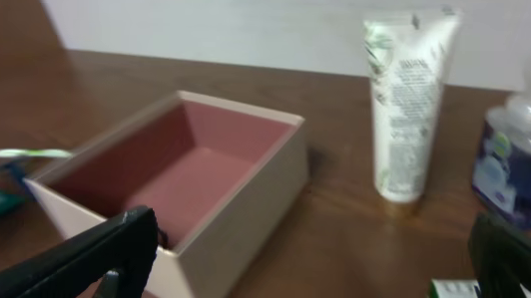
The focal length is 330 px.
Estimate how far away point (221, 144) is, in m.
0.445
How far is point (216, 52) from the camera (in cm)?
74.9
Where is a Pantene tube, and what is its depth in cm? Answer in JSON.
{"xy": [408, 37], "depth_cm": 25.6}
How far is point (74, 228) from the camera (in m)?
0.296
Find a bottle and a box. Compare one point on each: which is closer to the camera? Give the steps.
Bottle: at (524, 147), depth ≈ 28.2 cm
Box: at (203, 158), depth ≈ 45.0 cm
Compare the depths: 28.2 < 45.0
Answer: bottle
